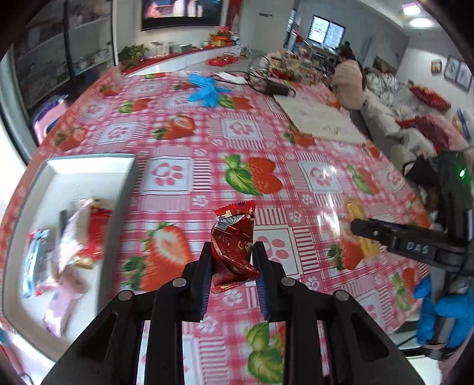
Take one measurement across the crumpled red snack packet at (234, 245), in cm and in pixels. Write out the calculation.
Actual span ≈ 2.4 cm
Endpoints: (212, 247), (252, 245)
Span in the image = √((252 - 212)² + (247 - 245)²) = 40 px
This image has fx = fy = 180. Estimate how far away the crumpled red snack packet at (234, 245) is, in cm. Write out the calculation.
Depth = focal length · actual span / span in the image = 180 · 2.4 / 40 = 10.8 cm
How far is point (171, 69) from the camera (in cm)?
172.0
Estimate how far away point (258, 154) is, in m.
0.296
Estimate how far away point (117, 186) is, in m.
0.220
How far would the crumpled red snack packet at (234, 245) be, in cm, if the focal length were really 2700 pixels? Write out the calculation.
Depth = focal length · actual span / span in the image = 2700 · 2.4 / 40 = 162.0 cm
